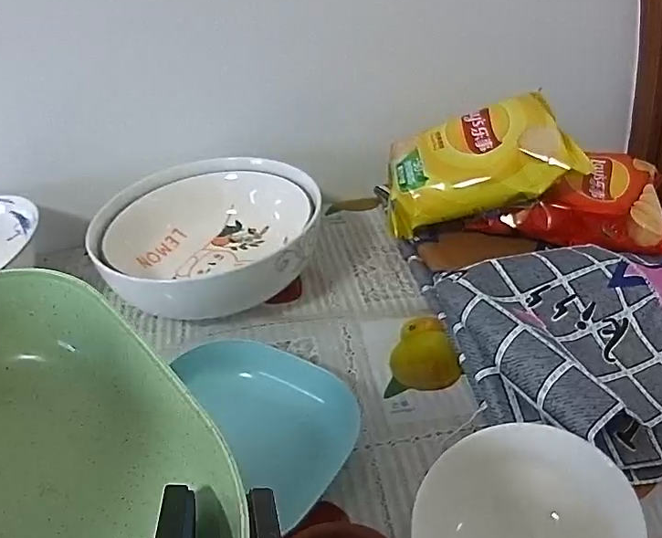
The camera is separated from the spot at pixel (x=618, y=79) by 58.4 centimetres.
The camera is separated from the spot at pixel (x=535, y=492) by 27.4 centimetres.
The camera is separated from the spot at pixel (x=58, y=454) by 13.2 centimetres.
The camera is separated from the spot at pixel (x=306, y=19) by 49.1 centimetres.
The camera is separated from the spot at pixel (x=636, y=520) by 23.0 centimetres.
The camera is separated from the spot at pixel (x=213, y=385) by 37.2 centimetres.
